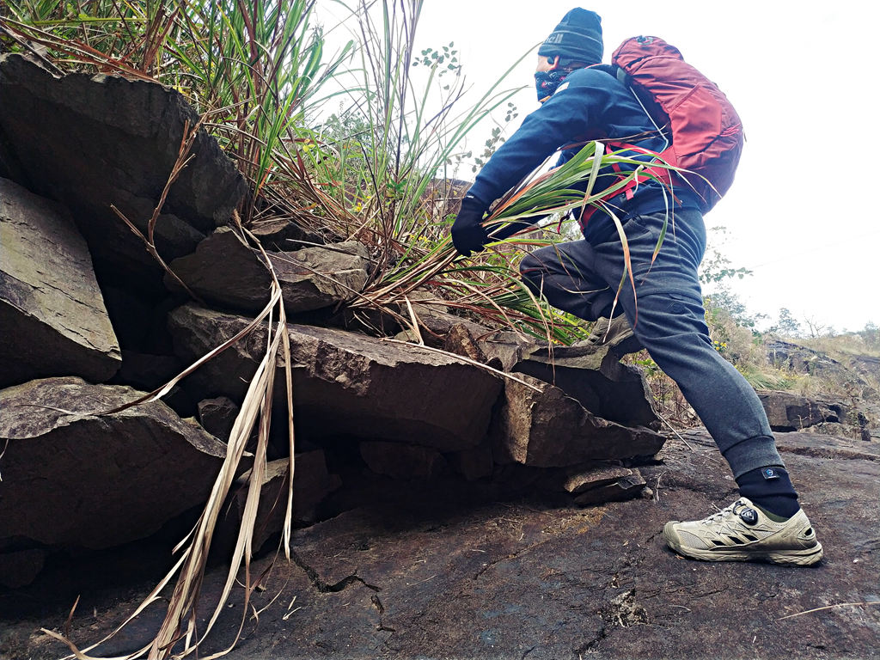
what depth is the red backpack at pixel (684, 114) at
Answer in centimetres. Approx. 129.7 centimetres.
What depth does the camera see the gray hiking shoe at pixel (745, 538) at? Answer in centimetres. Approx. 118.2 centimetres.
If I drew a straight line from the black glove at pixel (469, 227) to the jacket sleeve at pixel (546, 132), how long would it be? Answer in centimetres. Approx. 27.3 centimetres.
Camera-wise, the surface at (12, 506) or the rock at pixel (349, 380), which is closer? The surface at (12, 506).
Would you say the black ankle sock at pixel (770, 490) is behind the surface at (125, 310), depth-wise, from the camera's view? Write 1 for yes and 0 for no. 0
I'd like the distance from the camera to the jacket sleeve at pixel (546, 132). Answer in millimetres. Approx. 1355 millimetres.
